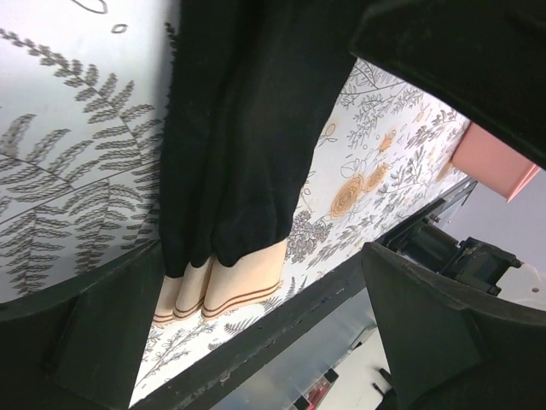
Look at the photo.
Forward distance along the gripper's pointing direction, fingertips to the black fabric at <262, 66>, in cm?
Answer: 2.5 cm
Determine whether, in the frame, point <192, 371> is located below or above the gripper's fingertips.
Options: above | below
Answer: below
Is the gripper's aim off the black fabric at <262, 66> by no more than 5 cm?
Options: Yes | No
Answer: No
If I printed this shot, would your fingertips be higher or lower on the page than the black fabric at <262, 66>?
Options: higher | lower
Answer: lower
